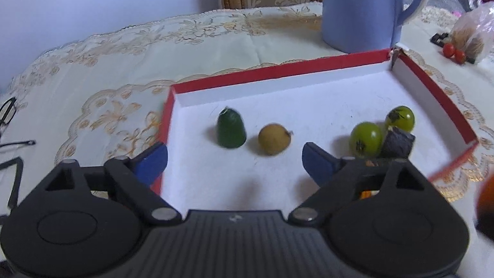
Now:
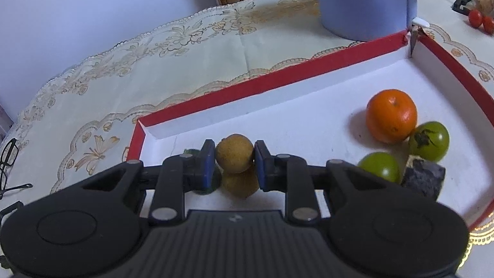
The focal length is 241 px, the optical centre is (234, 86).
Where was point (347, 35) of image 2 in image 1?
[342, 49]
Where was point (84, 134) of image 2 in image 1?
[98, 100]
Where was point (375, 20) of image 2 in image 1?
[367, 39]
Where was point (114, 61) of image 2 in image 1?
[124, 41]
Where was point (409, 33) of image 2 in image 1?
[392, 51]
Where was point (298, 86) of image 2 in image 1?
[305, 78]
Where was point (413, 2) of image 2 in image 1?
[398, 29]
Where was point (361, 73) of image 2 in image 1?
[352, 76]
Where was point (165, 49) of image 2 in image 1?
[180, 37]
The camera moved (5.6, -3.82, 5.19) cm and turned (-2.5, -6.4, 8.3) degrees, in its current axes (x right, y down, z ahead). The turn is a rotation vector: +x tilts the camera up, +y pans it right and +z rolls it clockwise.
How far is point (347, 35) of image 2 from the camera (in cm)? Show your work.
Match in image 1: (342, 49)
Lens distortion: too large to triangulate
Depth by eye ≈ 29.0 cm
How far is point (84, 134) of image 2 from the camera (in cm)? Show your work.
Match in image 1: (98, 100)
Lens distortion: too large to triangulate
Depth by eye ≈ 31.1 cm
